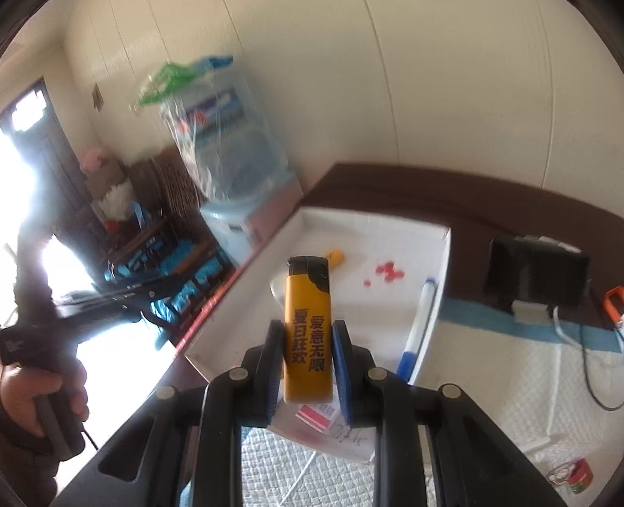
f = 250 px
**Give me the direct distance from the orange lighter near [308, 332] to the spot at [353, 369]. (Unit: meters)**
0.034 meters.

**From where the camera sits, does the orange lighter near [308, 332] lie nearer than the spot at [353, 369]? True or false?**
False.

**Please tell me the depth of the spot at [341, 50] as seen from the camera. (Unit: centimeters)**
42.3 centimeters.

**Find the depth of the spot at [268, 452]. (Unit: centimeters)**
19.2 centimeters.

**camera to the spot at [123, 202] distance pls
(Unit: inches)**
56.9 inches.

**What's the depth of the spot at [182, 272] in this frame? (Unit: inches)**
30.9 inches.

